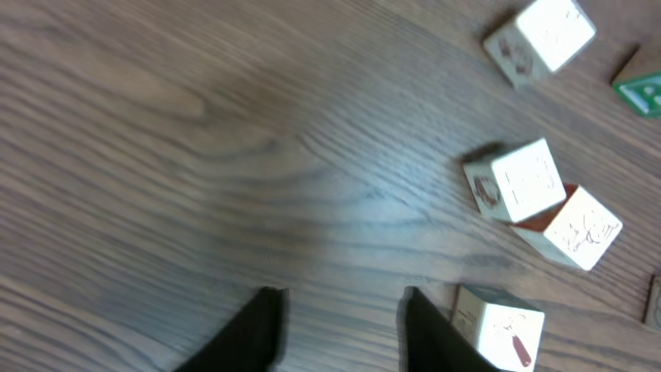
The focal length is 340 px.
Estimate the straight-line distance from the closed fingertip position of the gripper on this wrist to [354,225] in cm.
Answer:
8.8

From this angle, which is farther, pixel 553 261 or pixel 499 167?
pixel 553 261

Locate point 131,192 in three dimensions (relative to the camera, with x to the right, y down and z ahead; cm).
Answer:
(-10.2, 0.3, 17.0)

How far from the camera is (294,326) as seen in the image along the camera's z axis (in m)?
0.18

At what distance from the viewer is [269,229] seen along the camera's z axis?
17.7 centimetres

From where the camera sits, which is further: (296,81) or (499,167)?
(296,81)

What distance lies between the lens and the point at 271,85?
6.90 inches

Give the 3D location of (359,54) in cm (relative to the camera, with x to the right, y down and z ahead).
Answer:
(1.5, -7.1, 17.9)

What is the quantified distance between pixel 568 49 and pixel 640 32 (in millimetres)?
81

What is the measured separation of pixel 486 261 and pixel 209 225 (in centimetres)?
15.3

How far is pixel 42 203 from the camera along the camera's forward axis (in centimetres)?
16.7

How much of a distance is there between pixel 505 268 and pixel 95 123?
232 millimetres

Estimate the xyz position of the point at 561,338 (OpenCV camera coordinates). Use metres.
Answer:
(0.134, 0.088, 0.193)

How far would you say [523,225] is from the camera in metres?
0.17

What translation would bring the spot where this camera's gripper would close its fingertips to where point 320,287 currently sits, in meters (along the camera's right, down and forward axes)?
(-0.005, 0.020, 0.085)

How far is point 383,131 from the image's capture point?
0.18 meters

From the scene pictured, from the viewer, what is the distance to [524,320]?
0.522ft

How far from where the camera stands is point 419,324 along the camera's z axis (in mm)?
73

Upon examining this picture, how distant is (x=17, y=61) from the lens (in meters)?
0.16

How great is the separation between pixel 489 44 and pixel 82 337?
0.26 metres

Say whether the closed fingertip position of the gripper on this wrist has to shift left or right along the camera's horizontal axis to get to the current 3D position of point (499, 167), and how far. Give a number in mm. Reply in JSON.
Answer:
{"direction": "right", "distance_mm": 79}

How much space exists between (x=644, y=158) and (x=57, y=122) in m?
0.32

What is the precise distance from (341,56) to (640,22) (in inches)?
6.92

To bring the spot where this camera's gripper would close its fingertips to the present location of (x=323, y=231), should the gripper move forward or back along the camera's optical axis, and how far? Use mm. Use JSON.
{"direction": "forward", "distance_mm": 84}
